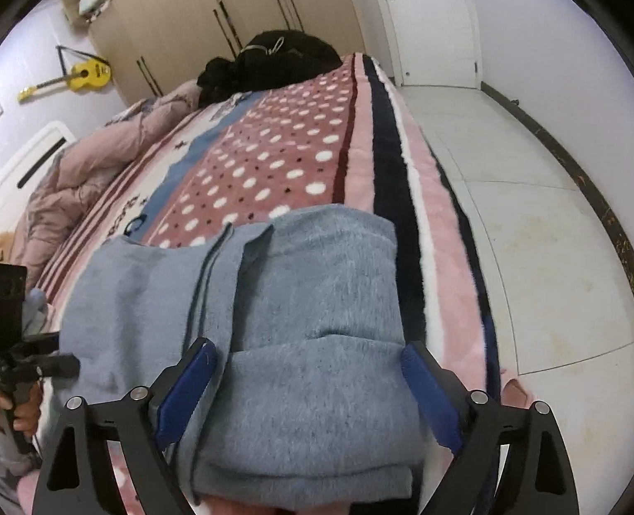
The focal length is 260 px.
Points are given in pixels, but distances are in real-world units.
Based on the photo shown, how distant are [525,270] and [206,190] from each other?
2.950ft

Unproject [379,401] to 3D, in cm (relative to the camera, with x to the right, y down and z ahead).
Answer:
(2.4, 5.4, 8.4)

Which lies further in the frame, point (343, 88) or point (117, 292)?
point (343, 88)

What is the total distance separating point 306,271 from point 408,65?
8.262ft

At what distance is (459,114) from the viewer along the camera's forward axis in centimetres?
136.1

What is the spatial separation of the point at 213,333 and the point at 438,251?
0.518 ft

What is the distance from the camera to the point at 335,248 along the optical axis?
133 millimetres

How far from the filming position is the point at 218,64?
756 mm

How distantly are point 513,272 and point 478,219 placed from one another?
0.244 metres

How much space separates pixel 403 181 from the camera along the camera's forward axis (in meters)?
0.227

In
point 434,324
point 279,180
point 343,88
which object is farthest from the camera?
point 343,88

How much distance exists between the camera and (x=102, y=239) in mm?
377

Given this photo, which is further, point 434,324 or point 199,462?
point 434,324

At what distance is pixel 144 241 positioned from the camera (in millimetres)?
294

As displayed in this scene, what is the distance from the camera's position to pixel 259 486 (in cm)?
7.6

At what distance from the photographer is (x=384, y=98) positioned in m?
0.397

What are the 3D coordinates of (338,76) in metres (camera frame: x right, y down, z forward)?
(0.062, -0.482, 0.555)

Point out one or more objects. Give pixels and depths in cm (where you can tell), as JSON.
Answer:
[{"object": "pants", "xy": [295, 322], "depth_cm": 11.7}, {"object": "white tiled floor", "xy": [519, 198], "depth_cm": 81.3}, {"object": "yellow guitar", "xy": [75, 78]}, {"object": "pink duvet", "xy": [84, 173]}]
